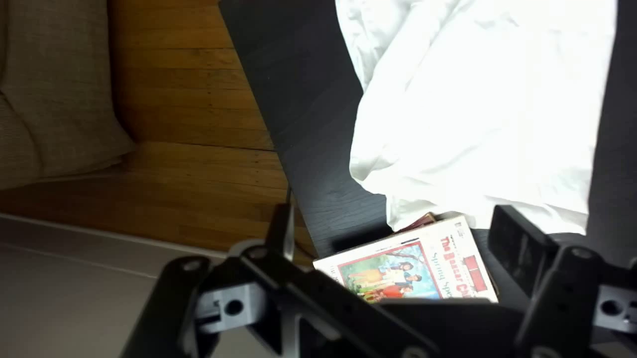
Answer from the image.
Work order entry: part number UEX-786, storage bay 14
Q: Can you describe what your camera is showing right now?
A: Your gripper is over a dark tabletop holding a crumpled white cloth and an illustrated book, with a wooden floor and a beige cushioned piece off to the left.
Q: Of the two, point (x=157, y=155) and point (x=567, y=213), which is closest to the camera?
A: point (x=567, y=213)
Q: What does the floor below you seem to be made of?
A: Wooden boards
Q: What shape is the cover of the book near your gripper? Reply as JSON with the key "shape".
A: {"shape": "rectangular"}
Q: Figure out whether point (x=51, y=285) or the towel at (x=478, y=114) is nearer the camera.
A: the towel at (x=478, y=114)
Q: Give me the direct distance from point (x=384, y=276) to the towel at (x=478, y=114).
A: 21.4 cm
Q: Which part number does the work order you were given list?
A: UEX-786
